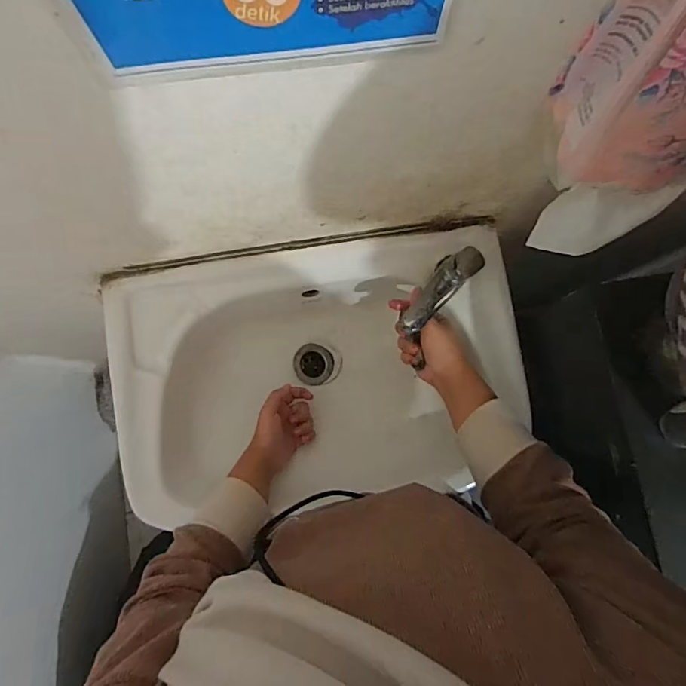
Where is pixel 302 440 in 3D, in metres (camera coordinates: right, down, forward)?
(-0.057, 0.138, 0.648)

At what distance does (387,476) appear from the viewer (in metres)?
0.683

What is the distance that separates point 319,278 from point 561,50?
0.371 metres

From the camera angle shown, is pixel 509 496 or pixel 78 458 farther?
pixel 78 458

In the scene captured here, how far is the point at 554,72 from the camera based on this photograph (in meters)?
0.336

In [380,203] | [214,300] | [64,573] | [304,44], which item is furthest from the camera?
[64,573]

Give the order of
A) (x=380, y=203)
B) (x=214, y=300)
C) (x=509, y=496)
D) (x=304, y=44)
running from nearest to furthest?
(x=304, y=44) → (x=509, y=496) → (x=380, y=203) → (x=214, y=300)

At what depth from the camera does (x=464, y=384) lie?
1.792 feet

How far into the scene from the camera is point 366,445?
70.3 centimetres

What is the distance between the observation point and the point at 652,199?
393mm

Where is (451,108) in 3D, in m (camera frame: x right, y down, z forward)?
(0.086, -0.186, 0.364)

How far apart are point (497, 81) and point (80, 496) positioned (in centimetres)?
121.1

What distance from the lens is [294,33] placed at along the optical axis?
26.1 cm

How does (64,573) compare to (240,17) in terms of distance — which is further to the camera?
(64,573)

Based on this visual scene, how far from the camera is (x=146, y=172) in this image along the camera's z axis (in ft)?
1.221

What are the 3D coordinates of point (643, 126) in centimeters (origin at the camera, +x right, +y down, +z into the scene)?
(19.4, -14.0, 29.6)

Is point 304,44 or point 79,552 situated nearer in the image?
point 304,44

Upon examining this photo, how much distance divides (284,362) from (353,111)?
0.439 meters

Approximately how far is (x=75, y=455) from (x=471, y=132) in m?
1.118

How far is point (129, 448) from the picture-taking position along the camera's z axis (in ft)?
1.844

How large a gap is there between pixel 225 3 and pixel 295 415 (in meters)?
0.495

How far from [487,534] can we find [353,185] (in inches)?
13.11

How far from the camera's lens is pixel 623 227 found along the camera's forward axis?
0.416m
